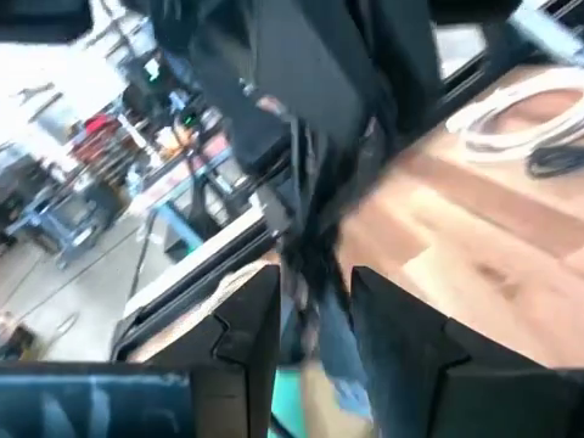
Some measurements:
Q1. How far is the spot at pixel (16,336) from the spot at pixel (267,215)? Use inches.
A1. 170.3

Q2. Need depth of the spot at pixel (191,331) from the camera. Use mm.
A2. 68

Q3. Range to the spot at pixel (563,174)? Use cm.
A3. 37.5

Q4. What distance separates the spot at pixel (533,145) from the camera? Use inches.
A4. 16.3

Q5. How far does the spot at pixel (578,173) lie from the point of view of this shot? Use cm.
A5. 36.6

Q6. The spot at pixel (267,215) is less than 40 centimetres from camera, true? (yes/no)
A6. No.

